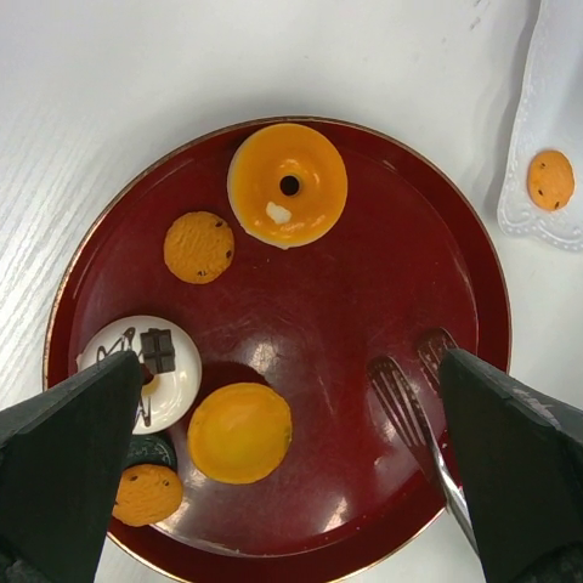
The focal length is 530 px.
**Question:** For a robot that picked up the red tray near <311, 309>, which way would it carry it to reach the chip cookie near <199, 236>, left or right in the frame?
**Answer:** left

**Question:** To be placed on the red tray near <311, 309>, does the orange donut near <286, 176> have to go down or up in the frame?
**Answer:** down

